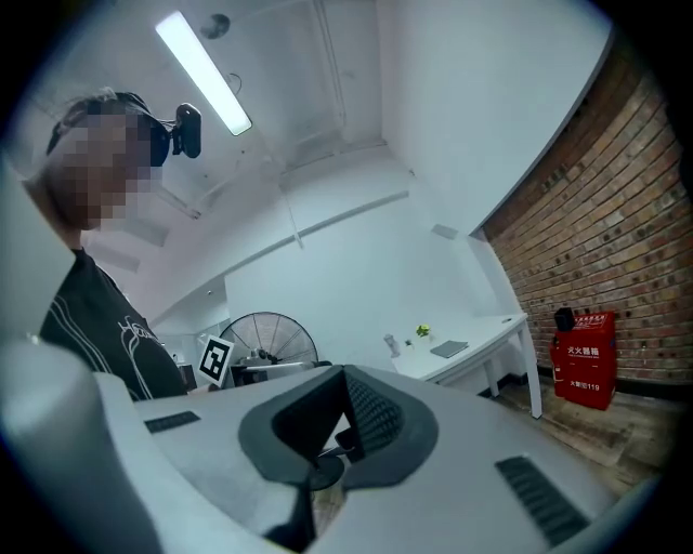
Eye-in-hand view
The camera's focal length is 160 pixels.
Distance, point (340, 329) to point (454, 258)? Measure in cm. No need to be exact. 119 centimeters
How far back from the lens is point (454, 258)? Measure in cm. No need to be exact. 133 centimeters
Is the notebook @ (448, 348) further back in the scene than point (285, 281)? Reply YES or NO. NO
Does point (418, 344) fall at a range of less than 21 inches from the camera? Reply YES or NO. NO
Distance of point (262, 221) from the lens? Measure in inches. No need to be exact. 64 inches
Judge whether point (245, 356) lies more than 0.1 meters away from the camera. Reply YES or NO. YES
